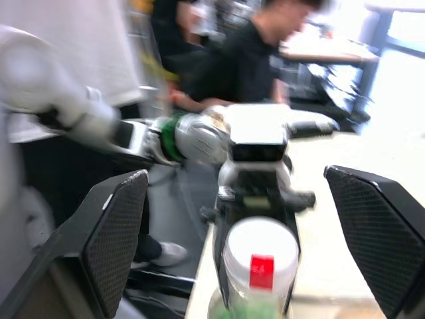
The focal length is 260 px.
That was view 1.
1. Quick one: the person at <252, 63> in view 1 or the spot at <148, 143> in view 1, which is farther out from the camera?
person at <252, 63> in view 1
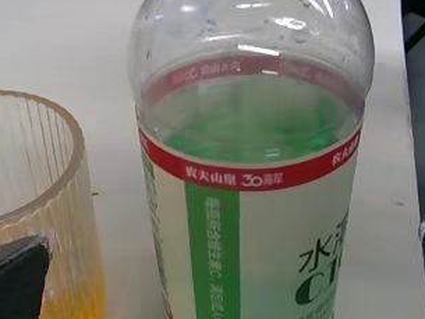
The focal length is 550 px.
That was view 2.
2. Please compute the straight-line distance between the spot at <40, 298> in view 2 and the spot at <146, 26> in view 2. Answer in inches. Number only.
2.9
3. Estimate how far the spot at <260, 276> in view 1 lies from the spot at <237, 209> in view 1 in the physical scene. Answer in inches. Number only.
2.8
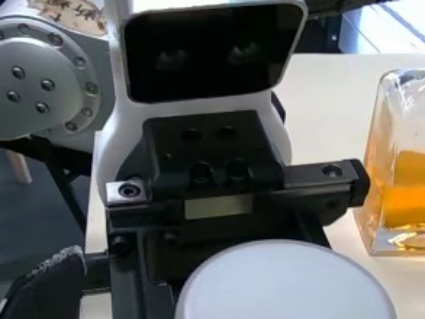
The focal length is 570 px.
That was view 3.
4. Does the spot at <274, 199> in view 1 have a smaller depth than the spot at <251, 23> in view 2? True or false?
False.
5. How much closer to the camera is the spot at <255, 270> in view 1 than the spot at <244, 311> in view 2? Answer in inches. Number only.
1.6
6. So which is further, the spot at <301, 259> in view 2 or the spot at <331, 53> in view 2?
spot at <301, 259> in view 2
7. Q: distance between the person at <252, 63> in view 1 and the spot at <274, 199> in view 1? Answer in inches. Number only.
31.8
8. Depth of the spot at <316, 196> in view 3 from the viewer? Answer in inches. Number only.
6.3
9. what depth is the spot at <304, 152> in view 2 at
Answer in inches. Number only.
5.4
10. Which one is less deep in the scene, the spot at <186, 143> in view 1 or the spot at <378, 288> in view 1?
spot at <378, 288> in view 1
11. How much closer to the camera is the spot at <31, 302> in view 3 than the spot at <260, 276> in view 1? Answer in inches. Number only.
1.8
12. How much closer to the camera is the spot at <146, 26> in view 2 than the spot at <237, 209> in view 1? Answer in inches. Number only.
2.1
